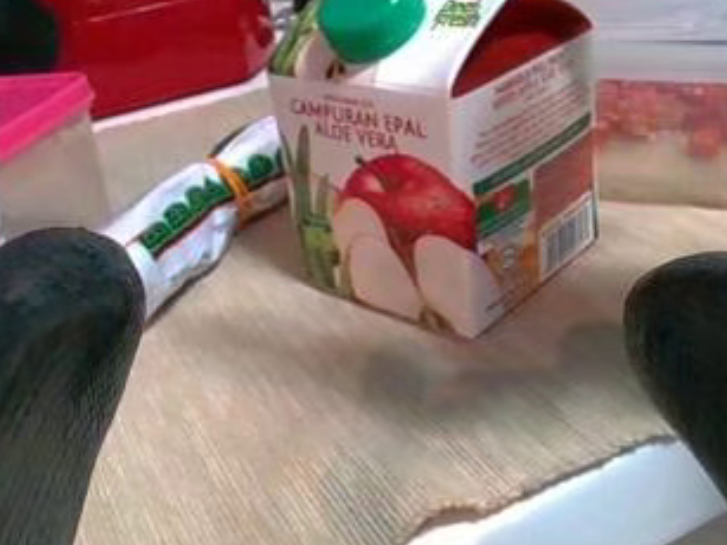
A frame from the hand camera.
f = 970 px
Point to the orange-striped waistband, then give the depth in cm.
No orange-striped waistband in this image
Distance from pixel column 13, row 396 to pixel column 273, row 124 (cm)? Number only.
28.9
How far does the beige mat @ column 304, row 404 lie from the point of view of this shot (cm)? Number only.
25.0
